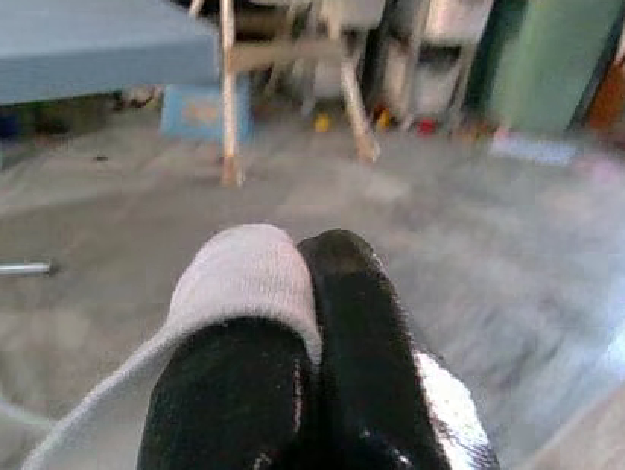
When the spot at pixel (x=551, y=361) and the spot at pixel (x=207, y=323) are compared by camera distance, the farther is the spot at pixel (x=551, y=361).
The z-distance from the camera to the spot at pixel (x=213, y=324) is 0.07 m.
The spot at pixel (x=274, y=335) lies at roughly 0.06 m from the camera.
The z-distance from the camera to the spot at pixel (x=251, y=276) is 0.07 m.
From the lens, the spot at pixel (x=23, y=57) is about 0.51 m away.
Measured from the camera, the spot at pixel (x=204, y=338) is 0.06 m away.
